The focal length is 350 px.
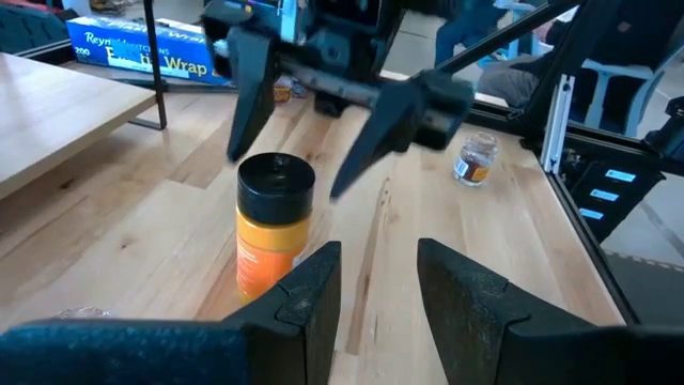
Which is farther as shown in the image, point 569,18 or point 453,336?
point 569,18

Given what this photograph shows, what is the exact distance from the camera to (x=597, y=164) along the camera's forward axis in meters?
0.582

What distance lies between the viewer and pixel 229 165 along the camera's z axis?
1.249 feet

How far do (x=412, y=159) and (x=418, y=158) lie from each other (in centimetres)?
1.1

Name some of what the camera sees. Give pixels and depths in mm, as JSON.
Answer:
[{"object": "black lid", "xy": [274, 218], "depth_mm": 189}]

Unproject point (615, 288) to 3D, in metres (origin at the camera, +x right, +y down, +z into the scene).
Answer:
(0.266, 0.091, 0.336)

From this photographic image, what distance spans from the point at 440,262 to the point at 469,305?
0.055 ft

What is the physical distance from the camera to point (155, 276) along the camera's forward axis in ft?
0.844

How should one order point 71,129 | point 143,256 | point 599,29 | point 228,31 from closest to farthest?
point 228,31 < point 143,256 < point 71,129 < point 599,29

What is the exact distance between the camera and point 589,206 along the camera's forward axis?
62.3 cm

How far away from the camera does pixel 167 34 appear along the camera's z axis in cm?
50.4

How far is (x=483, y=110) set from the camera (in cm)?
61.9

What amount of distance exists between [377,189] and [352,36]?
0.671 ft

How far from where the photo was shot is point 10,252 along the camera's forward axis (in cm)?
25.1

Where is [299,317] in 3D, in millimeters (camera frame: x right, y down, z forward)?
(-8, 21, 60)

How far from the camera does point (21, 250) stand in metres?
0.254

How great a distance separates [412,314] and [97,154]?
34.8 cm

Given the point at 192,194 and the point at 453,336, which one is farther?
the point at 192,194
